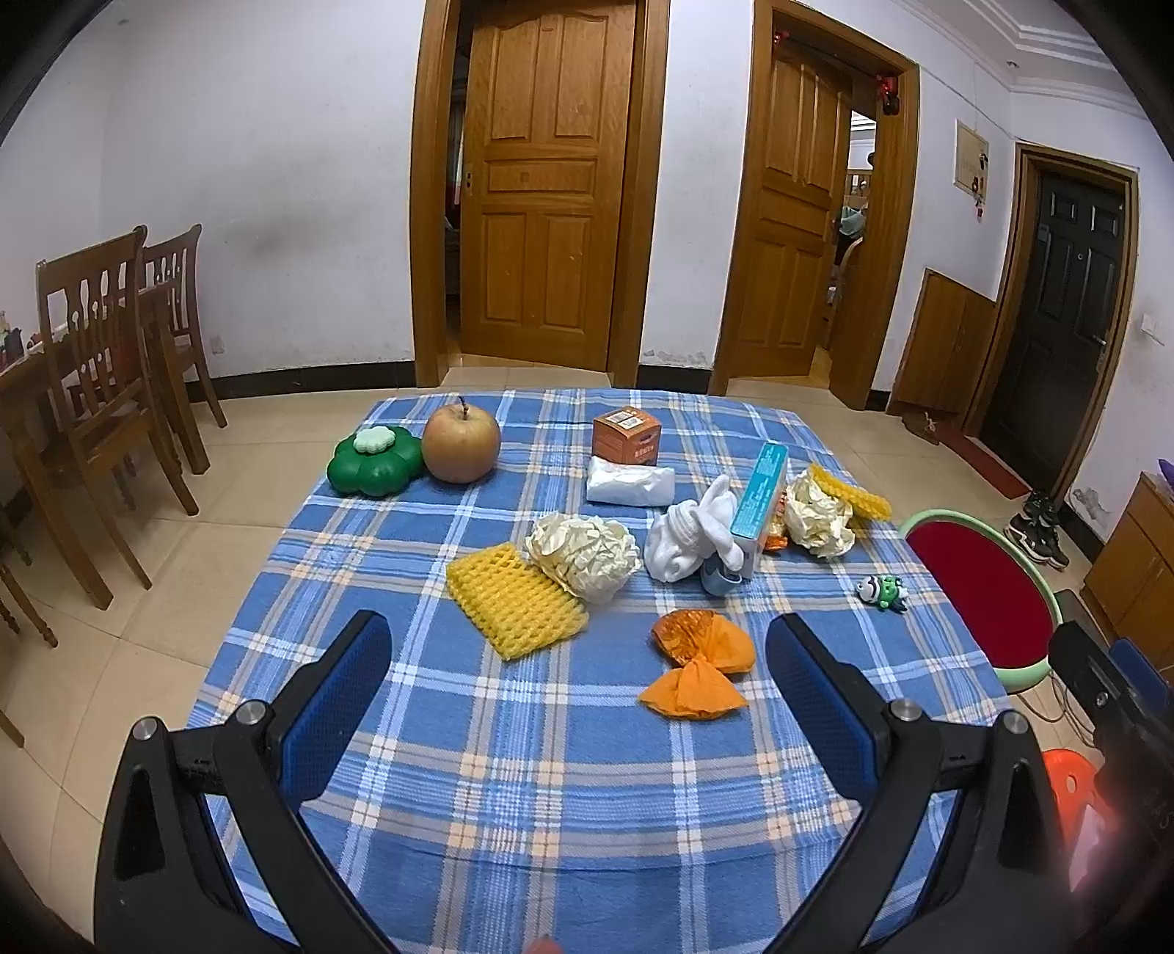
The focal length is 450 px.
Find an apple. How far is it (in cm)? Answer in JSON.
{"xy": [461, 445], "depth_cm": 34.9}
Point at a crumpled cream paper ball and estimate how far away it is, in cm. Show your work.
Position in the image: (584, 555)
Endpoints: (545, 516), (624, 583)
Apparent span = sqrt((624 - 545)**2 + (583 - 516)**2) = 104 px
True span ~ 6.3 cm
Distance from the camera = focal length * true span / apparent span = 450 * 6.3 / 104 = 27.3 cm
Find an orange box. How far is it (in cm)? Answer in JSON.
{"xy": [626, 435], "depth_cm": 37.1}
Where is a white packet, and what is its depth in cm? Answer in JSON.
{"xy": [629, 485], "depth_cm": 35.9}
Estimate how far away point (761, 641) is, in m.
0.256
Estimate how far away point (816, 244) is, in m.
1.978
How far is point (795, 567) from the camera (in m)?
0.316
